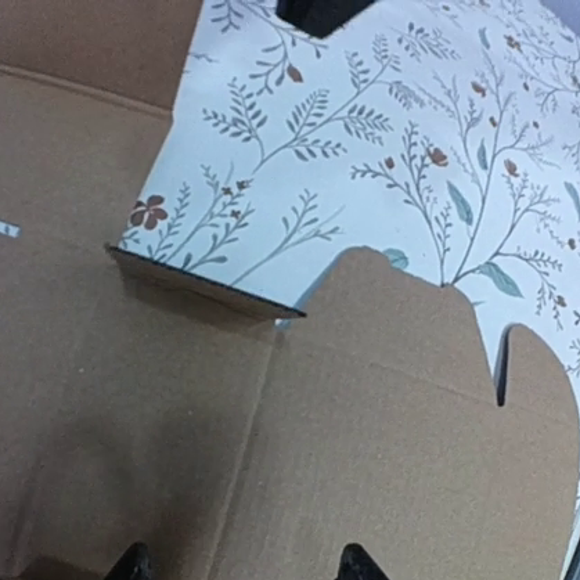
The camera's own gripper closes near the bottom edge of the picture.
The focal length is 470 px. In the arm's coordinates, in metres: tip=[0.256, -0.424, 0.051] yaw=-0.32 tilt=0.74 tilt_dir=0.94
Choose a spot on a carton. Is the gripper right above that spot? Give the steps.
Carton: pixel (29, 402)
Going straight down, the gripper lands at: (204, 531)
Offset right in the picture ≈ -0.056 m
Offset up in the picture ≈ 0.039 m
Picture right, in the arm's axes = (cos(yaw), sin(yaw)) = (cos(-0.32), sin(-0.32)) = (0.949, -0.315)
Picture up, in the arm's axes = (-sin(yaw), cos(yaw)) = (0.315, 0.949)
Move = offset right × picture right + offset up × picture up = -0.056 × (0.949, -0.315) + 0.039 × (0.315, 0.949) = (-0.041, 0.055) m
Goal = tip + move = (0.256, -0.424) + (-0.041, 0.055) = (0.215, -0.369) m
Length of the move = √((-0.041)² + 0.055²) = 0.069 m
Lined up (within 0.02 m)? 0.069 ≥ 0.02, so no
